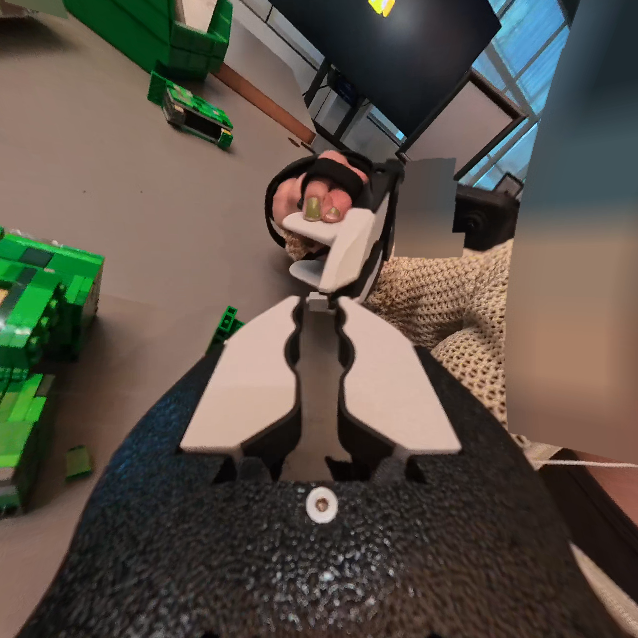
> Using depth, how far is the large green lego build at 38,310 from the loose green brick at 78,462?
6.9 cm
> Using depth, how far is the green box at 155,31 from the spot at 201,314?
45.6 cm
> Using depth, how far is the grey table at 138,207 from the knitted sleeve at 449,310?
35.8 cm
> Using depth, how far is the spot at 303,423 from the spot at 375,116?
436.3 cm
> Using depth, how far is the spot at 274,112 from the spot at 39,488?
81.7 cm
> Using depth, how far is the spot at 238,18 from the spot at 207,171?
395.6 cm
